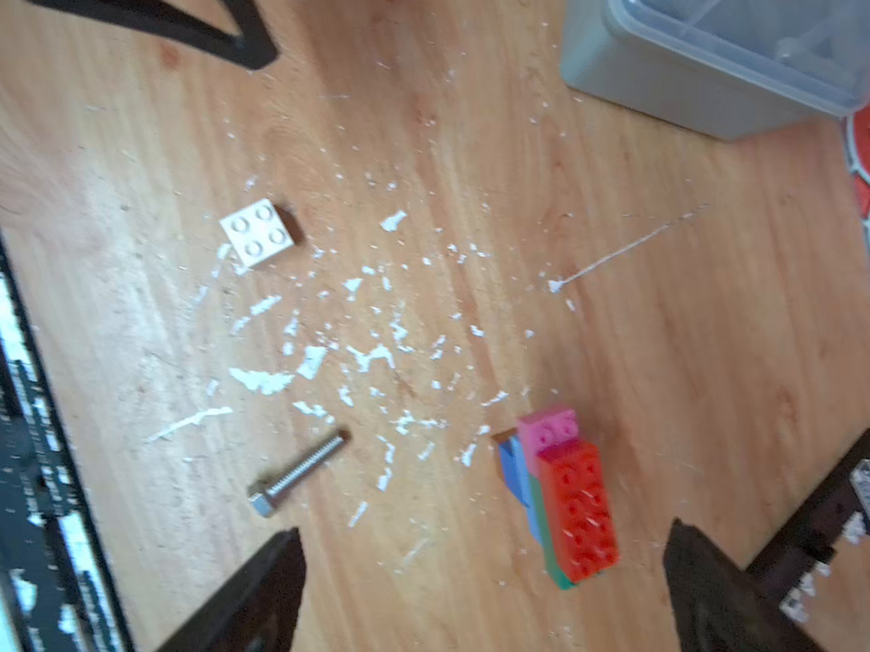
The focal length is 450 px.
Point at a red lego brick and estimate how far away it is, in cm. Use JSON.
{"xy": [566, 503], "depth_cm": 24.4}
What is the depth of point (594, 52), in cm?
31.9
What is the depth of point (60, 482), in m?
0.275
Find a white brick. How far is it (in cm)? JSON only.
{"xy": [259, 232], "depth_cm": 29.4}
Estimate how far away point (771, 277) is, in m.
0.442
